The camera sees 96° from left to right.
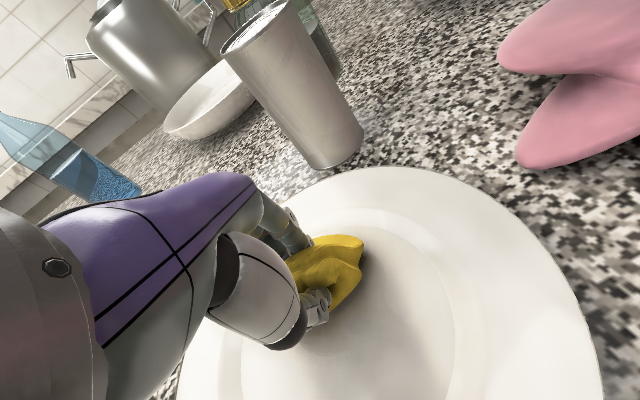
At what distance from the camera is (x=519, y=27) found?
20.1 cm

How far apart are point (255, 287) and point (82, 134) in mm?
1480

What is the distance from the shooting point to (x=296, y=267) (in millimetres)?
167

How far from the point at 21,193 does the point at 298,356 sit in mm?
1670

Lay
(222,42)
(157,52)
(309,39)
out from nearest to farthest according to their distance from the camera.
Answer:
1. (309,39)
2. (157,52)
3. (222,42)

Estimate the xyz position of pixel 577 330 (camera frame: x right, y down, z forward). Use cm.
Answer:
(10.9, 5.5, 12.1)

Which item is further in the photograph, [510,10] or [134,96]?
[134,96]

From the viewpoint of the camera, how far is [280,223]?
0.165m

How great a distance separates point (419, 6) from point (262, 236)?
42.9cm

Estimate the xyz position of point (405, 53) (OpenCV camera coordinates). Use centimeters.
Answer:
(10.8, -18.5, 36.2)

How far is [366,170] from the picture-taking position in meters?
0.249

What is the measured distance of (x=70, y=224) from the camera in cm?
6.1

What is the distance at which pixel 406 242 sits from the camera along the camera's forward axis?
0.197 meters

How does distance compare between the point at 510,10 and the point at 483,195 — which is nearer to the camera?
the point at 483,195

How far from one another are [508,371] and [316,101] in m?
0.220

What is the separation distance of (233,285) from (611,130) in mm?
209

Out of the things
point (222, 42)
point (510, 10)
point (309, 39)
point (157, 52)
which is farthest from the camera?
point (222, 42)

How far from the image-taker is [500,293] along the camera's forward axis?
5.69 inches

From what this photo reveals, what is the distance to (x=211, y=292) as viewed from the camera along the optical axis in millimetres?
77

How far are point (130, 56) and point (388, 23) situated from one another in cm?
52.8

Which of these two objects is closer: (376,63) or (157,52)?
(376,63)

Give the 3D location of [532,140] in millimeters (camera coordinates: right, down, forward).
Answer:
(138, -38, 186)

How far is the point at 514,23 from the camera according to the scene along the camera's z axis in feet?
0.937
